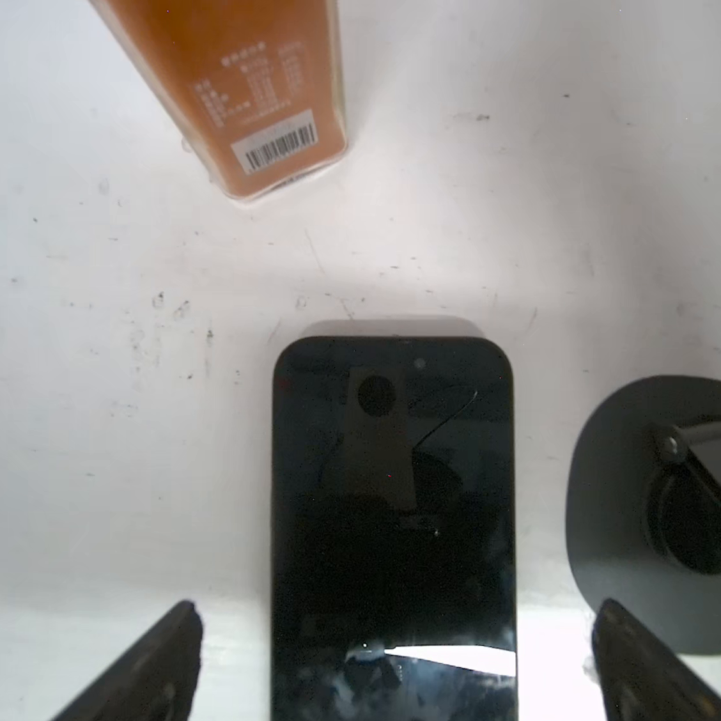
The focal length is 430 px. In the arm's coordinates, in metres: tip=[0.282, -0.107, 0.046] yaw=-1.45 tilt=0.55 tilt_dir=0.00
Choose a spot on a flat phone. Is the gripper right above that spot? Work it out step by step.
Flat phone: pixel (394, 497)
Going straight down, the gripper lands at: (382, 571)
Gap right in the image: about 0.003 m
Gap up in the image: about 0.020 m
Image right, in the arm's axes = (cos(yaw), sin(yaw)) = (cos(-1.45), sin(-1.45)) = (0.121, -0.993)
Image up, in the arm's axes = (-sin(yaw), cos(yaw)) = (0.993, 0.121)
Move = gap right * image right + gap up * image up = 0.003 * (0.121, -0.993) + 0.020 * (0.993, 0.121) = (0.020, -0.001) m
Goal = tip + move = (0.282, -0.107) + (0.020, -0.001) = (0.302, -0.108) m
Distance to move = sqrt(0.020^2 + (-0.001)^2) = 0.02002 m
Lined up (within 0.02 m)? 0.02002 >= 0.02, so no
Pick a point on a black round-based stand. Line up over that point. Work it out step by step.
Black round-based stand: pixel (619, 478)
Going straight down, the gripper lands at: (382, 571)
Gap right in the image: about 0.076 m
Gap up in the image: about 0.023 m
Image right, in the arm's axes = (cos(yaw), sin(yaw)) = (cos(-1.45), sin(-1.45)) = (0.121, -0.993)
Image up, in the arm's axes = (-sin(yaw), cos(yaw)) = (0.993, 0.121)
Move = gap right * image right + gap up * image up = 0.076 * (0.121, -0.993) + 0.023 * (0.993, 0.121) = (0.032, -0.073) m
Goal = tip + move = (0.282, -0.107) + (0.032, -0.073) = (0.314, -0.180) m
Distance to move = sqrt(0.032^2 + (-0.073)^2) = 0.080 m
Lined up before the move (within 0.02 m)? 0.080 >= 0.02, so no
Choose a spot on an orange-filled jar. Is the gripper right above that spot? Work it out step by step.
Orange-filled jar: pixel (248, 80)
Going straight down, the gripper lands at: (382, 571)
Gap right in the image: about -0.030 m
Gap up in the image: about 0.108 m
Image right, in the arm's axes = (cos(yaw), sin(yaw)) = (cos(-1.45), sin(-1.45)) = (0.121, -0.993)
Image up, in the arm's axes = (-sin(yaw), cos(yaw)) = (0.993, 0.121)
Move = gap right * image right + gap up * image up = -0.030 * (0.121, -0.993) + 0.108 * (0.993, 0.121) = (0.104, 0.043) m
Goal = tip + move = (0.282, -0.107) + (0.104, 0.043) = (0.386, -0.064) m
Distance to move = sqrt(0.104^2 + 0.043^2) = 0.113 m
Lined up (within 0.02 m)? 0.113 >= 0.02, so no
